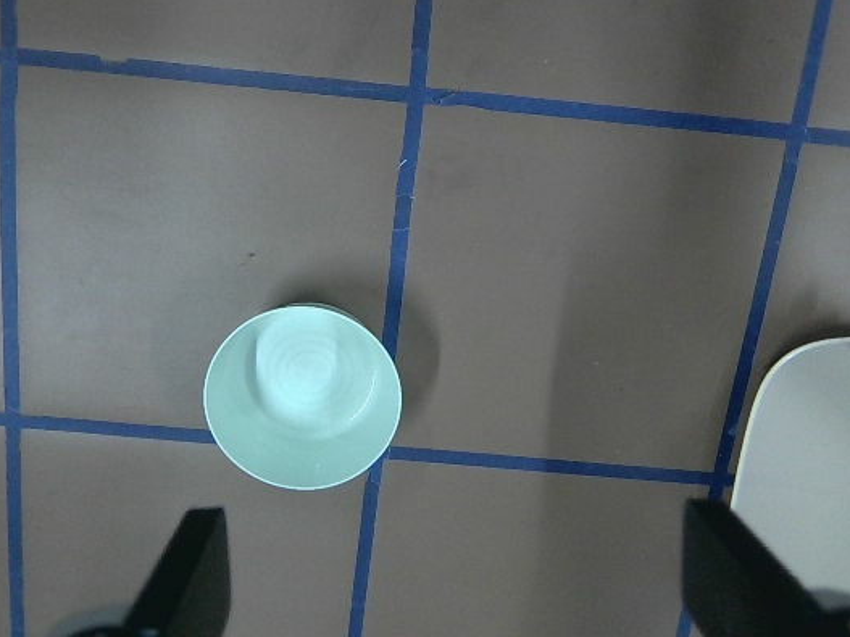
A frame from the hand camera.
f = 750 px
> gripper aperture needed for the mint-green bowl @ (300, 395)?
12.0 cm
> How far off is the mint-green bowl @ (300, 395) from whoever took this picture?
49.9 cm
